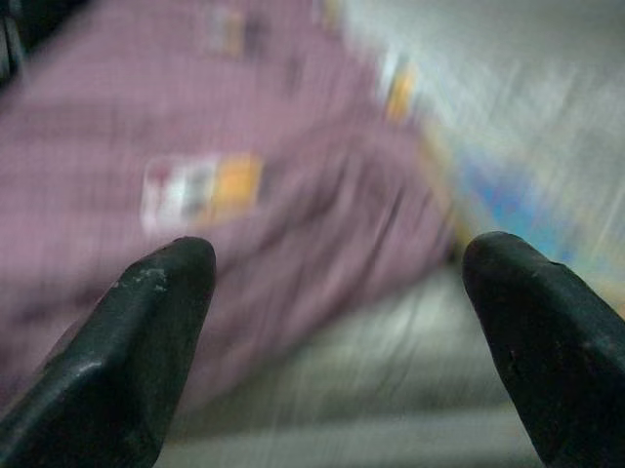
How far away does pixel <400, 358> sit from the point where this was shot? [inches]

10.2

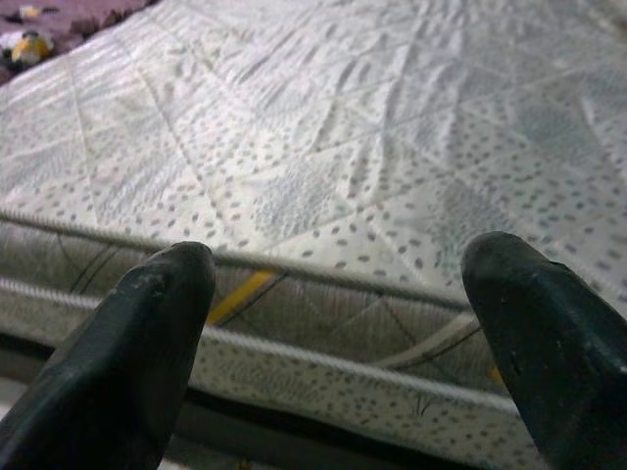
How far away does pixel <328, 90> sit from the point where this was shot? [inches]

19.4

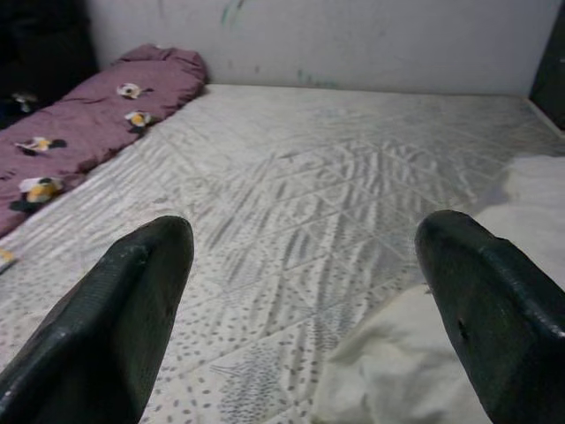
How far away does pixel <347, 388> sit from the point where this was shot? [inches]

15.8

